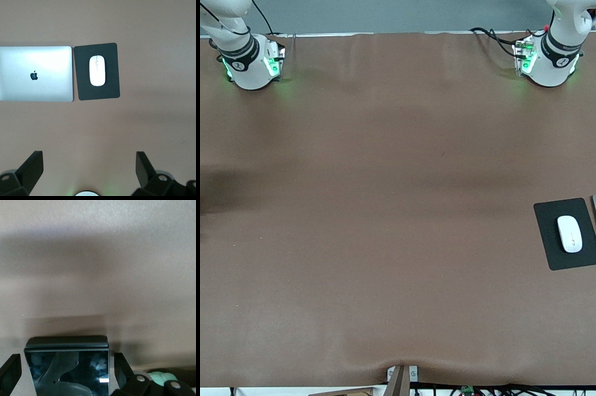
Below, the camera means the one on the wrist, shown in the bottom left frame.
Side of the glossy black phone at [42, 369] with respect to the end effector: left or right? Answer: left
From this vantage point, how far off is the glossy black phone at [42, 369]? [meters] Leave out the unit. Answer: 0.139
